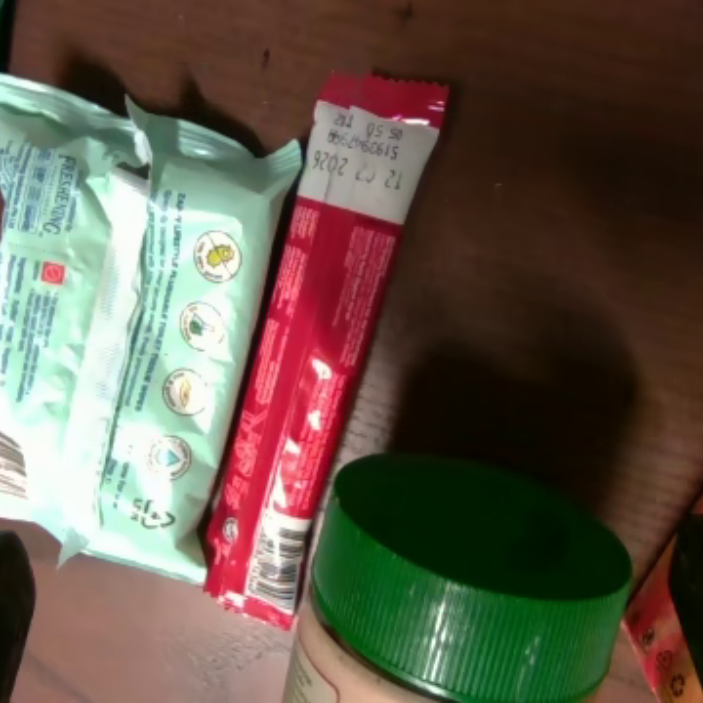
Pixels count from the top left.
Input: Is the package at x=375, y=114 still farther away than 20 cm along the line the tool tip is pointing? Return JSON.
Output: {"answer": false}
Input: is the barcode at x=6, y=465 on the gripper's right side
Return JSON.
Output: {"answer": false}
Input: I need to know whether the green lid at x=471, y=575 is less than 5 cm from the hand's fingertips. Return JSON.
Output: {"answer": true}
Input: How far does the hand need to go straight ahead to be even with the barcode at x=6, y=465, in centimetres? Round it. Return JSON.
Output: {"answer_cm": 7}
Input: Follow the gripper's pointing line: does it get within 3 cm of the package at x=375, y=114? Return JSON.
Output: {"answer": false}
